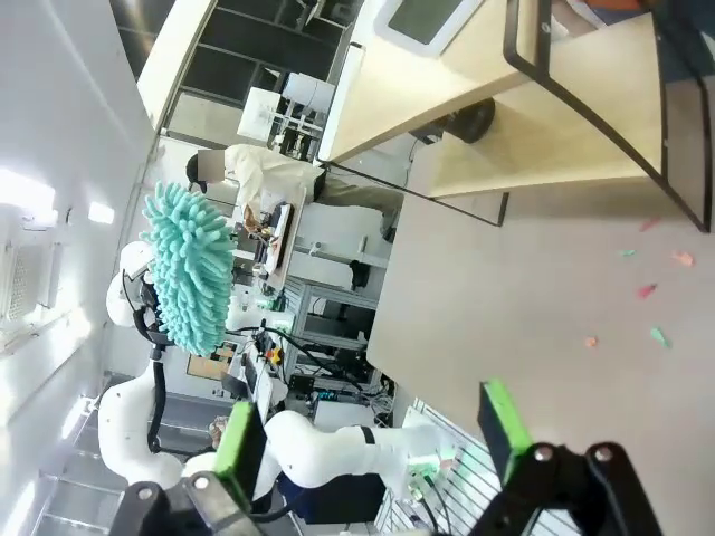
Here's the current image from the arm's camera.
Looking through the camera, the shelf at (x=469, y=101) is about 27.8 cm away.
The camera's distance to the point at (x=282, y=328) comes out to 231.5 cm.
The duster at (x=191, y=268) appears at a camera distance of 38.1 cm.
